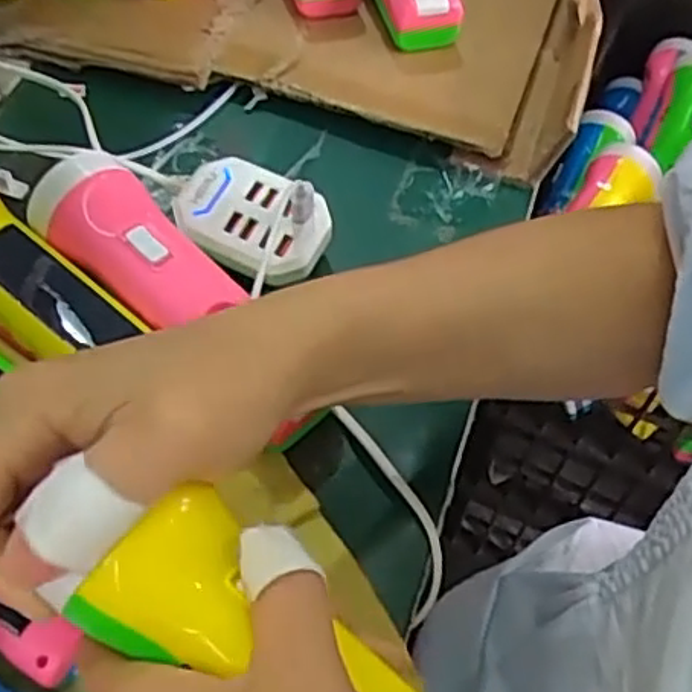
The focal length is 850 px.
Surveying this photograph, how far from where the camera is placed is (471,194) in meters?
0.478

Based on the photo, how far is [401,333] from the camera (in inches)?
11.27

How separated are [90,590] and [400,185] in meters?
0.320

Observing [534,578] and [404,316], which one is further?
[534,578]

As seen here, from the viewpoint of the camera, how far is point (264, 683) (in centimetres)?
20.1

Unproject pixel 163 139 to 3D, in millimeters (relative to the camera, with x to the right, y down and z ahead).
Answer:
(-100, -114, 482)

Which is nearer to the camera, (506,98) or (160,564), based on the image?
(160,564)

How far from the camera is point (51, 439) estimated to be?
229 mm

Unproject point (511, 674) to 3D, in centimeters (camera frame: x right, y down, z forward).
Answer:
(7.5, 14.8, 37.5)

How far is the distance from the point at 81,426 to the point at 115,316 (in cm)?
15.3

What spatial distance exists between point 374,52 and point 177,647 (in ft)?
1.326

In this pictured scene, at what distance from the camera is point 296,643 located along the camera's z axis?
0.681 ft

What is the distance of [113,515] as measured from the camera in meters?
0.203

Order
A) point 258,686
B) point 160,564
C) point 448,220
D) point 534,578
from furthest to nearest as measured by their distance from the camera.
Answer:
point 448,220 > point 534,578 > point 160,564 > point 258,686

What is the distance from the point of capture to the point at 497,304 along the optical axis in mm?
301

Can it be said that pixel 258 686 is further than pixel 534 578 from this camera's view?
No

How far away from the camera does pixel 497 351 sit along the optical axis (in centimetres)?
31.1

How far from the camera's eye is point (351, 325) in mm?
275

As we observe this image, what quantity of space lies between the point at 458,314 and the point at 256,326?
0.076m

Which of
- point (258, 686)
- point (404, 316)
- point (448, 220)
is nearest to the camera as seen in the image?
point (258, 686)

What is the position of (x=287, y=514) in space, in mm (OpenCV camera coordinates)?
(-25, 72, 360)

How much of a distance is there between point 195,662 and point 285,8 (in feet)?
1.446
